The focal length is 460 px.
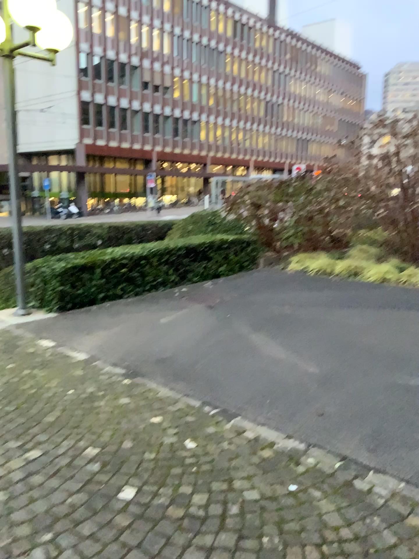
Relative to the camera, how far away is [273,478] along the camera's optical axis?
2523mm

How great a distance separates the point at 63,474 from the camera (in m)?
2.56

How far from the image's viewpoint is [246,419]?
3.19 m

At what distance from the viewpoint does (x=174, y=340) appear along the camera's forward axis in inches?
191

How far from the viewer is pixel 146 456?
8.93 feet

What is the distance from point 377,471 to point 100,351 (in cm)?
279

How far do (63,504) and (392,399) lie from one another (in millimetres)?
2429

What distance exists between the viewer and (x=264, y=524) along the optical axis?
216cm

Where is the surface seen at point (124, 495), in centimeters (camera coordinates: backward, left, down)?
(-237, 43, 113)

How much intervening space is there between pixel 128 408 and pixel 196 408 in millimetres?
487

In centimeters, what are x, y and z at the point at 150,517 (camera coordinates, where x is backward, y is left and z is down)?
(-221, 28, 116)

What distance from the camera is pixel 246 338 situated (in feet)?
16.2

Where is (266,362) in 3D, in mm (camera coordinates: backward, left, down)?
(-4266, -530, 819)

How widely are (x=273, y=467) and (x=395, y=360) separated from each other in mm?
2224

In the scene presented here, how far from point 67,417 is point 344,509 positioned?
6.24 ft

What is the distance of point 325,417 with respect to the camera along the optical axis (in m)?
3.23

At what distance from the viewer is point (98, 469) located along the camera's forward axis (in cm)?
260
